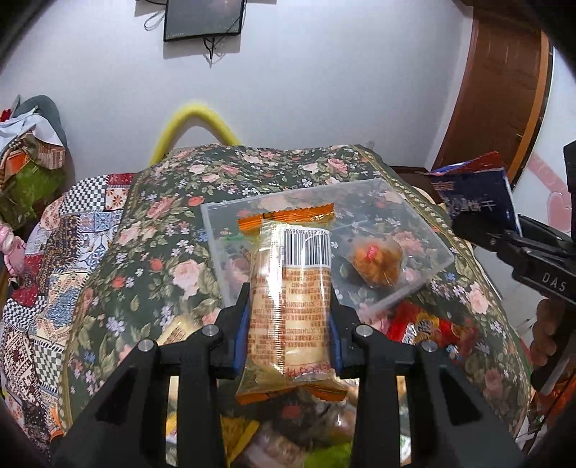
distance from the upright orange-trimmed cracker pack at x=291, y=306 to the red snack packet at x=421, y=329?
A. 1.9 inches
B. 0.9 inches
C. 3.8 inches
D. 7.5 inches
D
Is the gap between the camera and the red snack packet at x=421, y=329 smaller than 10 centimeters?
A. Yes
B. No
B
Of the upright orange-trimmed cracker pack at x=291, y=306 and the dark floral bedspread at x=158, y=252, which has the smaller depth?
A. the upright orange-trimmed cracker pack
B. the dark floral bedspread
A
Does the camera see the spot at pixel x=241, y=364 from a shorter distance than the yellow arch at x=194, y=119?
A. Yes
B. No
A
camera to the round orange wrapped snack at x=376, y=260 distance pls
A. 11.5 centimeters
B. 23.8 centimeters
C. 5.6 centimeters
B
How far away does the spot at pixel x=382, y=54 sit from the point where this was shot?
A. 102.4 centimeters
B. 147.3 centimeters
A
